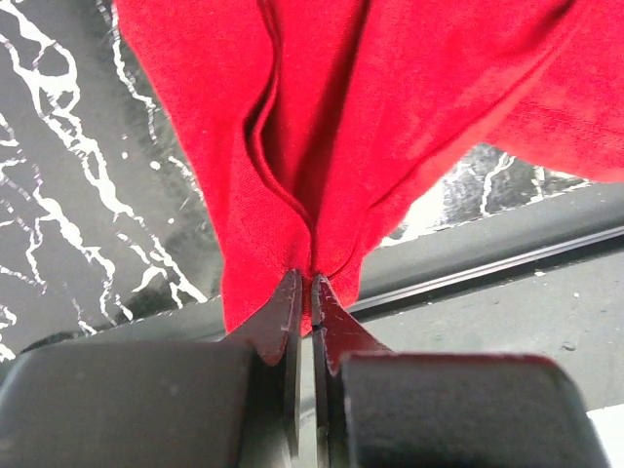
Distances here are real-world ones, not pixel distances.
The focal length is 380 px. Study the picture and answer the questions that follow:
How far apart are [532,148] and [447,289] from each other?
0.088m

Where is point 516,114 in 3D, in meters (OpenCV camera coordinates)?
(0.090, -0.054, 0.166)

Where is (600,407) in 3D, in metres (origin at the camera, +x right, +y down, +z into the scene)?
(0.023, 0.014, 0.031)

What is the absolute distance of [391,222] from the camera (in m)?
0.171

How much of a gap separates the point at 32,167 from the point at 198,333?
0.132 m

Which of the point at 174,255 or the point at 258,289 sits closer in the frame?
the point at 258,289

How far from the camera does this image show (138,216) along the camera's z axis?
0.201m

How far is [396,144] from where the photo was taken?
0.517ft

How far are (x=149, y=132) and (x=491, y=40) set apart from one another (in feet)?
0.506

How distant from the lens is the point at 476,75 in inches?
5.85

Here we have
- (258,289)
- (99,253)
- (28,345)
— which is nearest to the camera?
(258,289)

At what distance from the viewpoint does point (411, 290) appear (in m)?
0.223

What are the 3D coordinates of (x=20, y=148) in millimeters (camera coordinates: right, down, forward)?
(-144, -44, 186)

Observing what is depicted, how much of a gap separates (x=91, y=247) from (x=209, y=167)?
3.52 inches

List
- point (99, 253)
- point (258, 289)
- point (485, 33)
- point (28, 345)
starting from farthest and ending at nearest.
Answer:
point (28, 345)
point (99, 253)
point (258, 289)
point (485, 33)

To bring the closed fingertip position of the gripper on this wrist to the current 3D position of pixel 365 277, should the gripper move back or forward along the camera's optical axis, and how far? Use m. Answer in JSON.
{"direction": "forward", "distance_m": 0.070}

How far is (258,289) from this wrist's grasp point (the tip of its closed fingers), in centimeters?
3.8

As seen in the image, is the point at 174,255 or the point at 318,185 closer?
the point at 318,185

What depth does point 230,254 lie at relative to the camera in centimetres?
17.8

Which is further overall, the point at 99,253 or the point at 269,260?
the point at 99,253

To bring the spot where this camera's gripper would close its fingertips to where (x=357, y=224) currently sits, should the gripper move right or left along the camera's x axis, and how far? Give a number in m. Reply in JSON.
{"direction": "right", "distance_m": 0.021}

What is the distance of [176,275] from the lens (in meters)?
0.216

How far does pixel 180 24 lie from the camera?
0.494 feet

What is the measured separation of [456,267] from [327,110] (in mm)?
120

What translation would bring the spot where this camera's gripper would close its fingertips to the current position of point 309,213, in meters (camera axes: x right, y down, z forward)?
(0.000, -0.030, 0.015)

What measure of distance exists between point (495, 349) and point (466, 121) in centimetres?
14.8

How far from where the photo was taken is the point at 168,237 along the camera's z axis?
0.206 m
